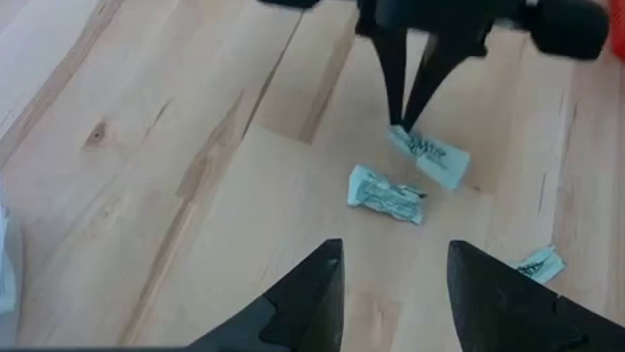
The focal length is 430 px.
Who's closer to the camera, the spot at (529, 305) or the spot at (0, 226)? spot at (529, 305)
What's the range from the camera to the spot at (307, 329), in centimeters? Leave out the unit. 6.4
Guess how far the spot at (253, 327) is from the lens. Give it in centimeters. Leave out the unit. 6.5
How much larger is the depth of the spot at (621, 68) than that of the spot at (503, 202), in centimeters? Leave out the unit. 5.8
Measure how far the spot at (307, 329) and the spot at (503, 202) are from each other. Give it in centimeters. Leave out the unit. 26.3
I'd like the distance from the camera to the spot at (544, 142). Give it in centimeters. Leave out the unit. 31.2
